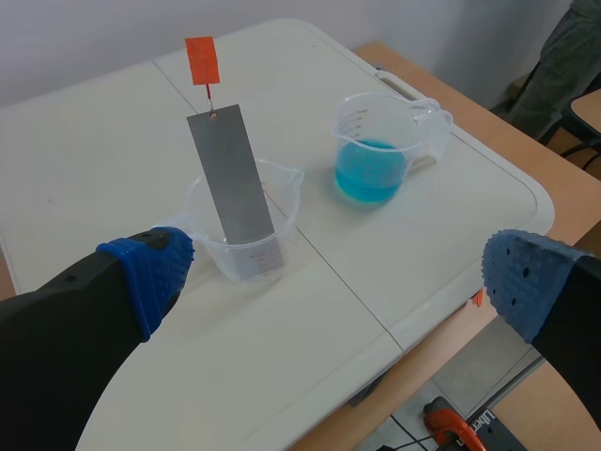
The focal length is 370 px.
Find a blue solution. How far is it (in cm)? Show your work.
Position in the image: (370, 176)
Edges: (337, 167), (403, 180)
Size in the image = √((403 - 337)² + (180 - 167)²) = 67 px
Actual size ≈ 7.3 cm
Distance = focal length × actual size / size in the image = 370 × 7.3 / 67 = 40.3 cm
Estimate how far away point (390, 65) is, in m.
1.029
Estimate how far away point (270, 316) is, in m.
0.335
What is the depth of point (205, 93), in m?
0.521
